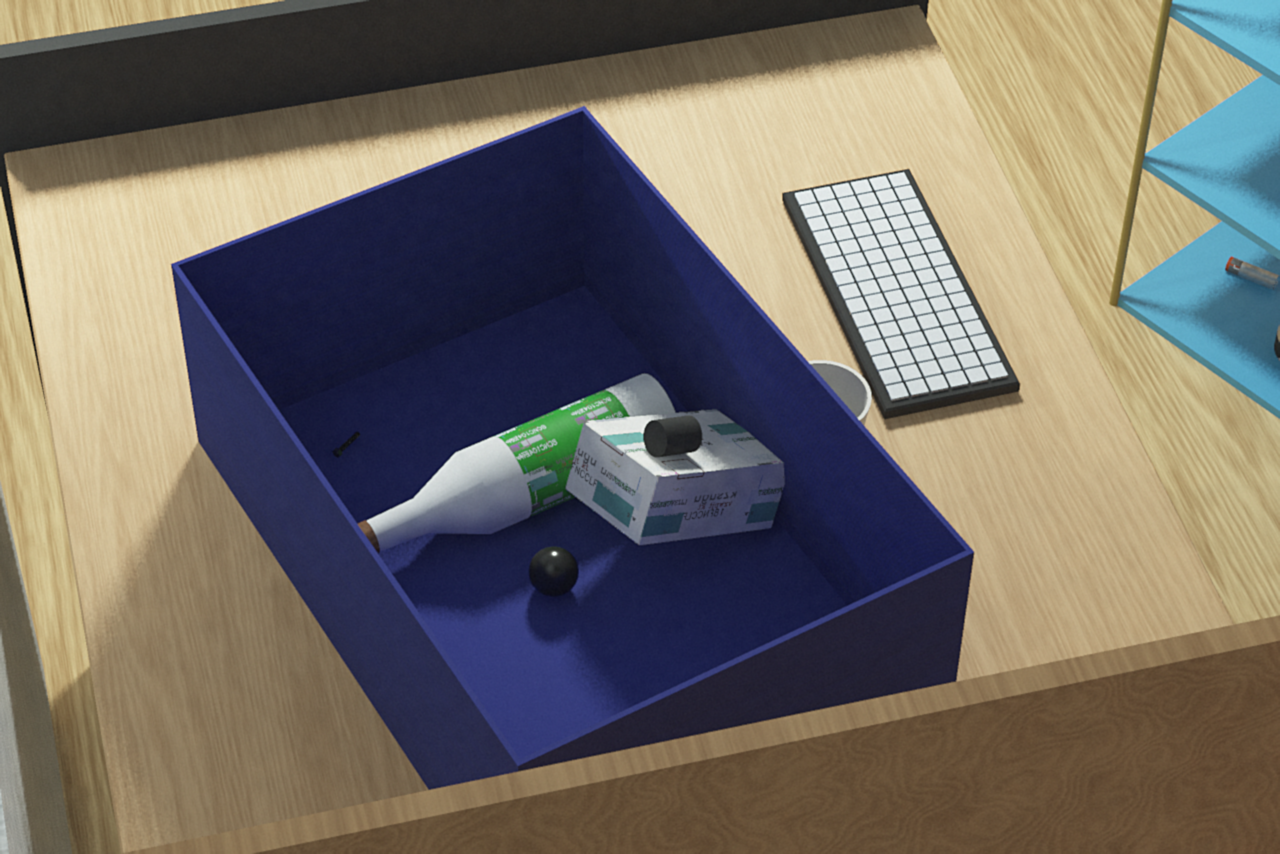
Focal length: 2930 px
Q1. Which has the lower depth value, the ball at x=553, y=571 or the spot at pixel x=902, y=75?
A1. the ball at x=553, y=571

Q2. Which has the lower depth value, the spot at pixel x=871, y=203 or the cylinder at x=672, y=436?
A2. the cylinder at x=672, y=436

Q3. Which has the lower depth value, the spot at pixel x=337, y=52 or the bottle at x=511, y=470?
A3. the bottle at x=511, y=470

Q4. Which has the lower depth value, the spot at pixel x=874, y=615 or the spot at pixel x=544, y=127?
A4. the spot at pixel x=874, y=615

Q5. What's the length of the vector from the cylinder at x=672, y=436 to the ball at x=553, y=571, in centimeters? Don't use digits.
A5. sixteen centimetres

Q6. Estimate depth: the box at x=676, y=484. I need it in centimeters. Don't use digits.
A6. two hundred forty-one centimetres

